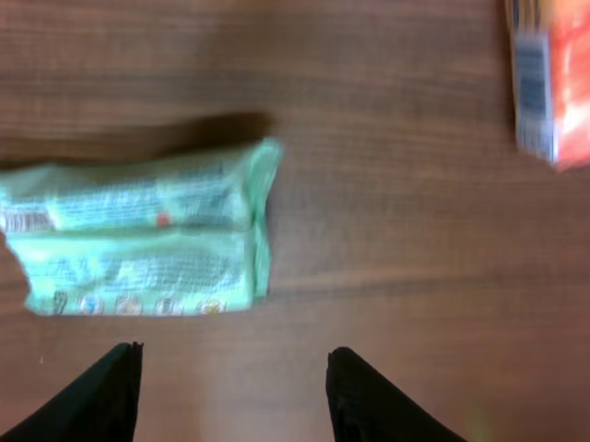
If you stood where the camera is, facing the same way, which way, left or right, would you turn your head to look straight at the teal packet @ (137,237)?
left
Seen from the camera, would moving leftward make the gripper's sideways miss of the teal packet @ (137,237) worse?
no
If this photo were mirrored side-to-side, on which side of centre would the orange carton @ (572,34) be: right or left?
left
